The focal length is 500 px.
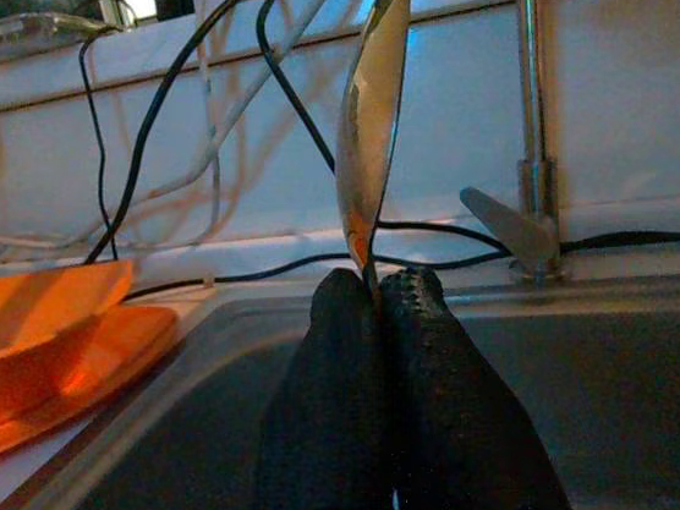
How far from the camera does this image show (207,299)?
0.437 meters

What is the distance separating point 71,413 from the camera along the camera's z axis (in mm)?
281

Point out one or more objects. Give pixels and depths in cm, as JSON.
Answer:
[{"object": "wooden spoon", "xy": [369, 135], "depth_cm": 10.3}, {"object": "tap", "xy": [528, 148], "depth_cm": 33.3}]

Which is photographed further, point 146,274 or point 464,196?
point 146,274

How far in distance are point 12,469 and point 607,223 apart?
42.6 cm

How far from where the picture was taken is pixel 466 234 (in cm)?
38.4

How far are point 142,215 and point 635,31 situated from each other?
0.451 meters

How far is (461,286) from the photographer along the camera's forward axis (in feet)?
1.219

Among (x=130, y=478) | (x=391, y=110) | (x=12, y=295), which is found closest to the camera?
(x=391, y=110)

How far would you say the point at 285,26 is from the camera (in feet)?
1.204

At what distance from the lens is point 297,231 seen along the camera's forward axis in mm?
463

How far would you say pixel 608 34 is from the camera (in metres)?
0.334

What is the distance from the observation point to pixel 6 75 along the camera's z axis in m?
0.454

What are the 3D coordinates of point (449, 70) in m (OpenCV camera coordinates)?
(0.084, -0.140, 0.368)

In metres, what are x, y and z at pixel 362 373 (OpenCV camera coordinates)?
(0.003, 0.016, 0.067)

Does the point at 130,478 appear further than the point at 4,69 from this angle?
No

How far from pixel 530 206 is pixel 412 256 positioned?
10.9 centimetres

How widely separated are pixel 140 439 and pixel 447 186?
28.6 cm
